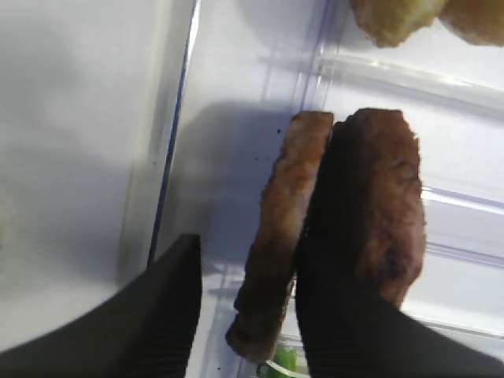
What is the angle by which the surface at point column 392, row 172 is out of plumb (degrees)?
48 deg
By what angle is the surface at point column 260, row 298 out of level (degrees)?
20 deg
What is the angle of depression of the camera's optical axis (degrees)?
75 deg
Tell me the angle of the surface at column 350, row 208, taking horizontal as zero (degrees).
78 deg
